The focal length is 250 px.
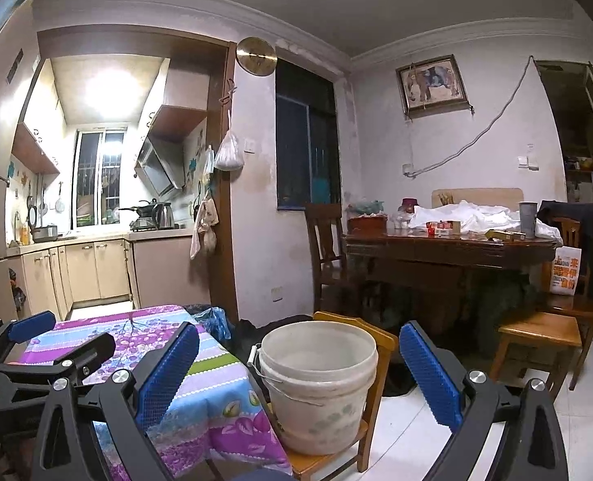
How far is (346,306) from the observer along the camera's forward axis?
2.043 m

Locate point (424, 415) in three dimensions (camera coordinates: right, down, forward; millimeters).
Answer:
(553, 744, 778)

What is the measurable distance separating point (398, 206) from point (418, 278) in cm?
126.0

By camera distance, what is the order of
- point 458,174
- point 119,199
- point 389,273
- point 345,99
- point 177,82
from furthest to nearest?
1. point 119,199
2. point 345,99
3. point 458,174
4. point 177,82
5. point 389,273

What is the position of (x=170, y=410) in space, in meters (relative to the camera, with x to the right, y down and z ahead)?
(-0.210, 0.277, 0.305)

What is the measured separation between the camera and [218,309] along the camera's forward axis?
1.269 metres

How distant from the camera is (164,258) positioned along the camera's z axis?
1448mm

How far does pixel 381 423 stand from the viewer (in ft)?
2.588

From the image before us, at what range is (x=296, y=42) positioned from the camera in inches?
69.98

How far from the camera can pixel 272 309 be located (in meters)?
1.675

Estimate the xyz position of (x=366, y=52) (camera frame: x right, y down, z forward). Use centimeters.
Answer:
(71.7, -197.5, 200.5)

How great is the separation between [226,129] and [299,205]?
31.60 inches

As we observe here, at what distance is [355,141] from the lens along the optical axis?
7.505ft

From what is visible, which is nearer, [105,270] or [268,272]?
[268,272]

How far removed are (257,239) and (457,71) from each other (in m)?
2.093

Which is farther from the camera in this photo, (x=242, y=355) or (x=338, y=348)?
(x=242, y=355)

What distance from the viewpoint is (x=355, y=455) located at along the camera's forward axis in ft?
1.749

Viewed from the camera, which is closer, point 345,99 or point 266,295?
point 266,295

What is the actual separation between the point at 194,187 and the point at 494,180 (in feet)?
7.575

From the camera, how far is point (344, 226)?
215.4cm

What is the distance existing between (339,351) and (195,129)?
202.5 cm

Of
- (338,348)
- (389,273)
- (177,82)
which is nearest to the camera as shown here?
(338,348)

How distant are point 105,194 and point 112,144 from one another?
2.331ft
